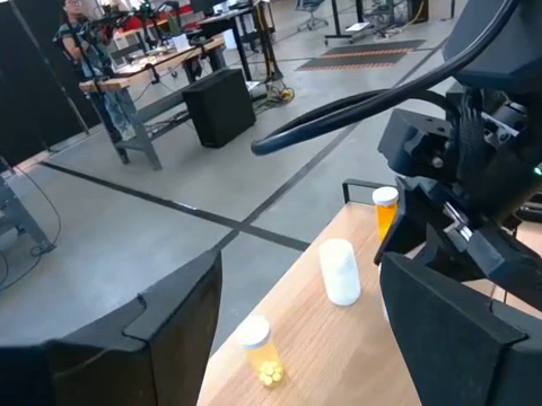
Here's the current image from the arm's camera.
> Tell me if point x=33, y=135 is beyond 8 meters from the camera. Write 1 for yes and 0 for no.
0
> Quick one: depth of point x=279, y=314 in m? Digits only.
0.37
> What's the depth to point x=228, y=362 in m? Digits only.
0.34
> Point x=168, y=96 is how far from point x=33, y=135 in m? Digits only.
2.00
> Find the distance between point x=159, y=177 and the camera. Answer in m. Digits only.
3.24
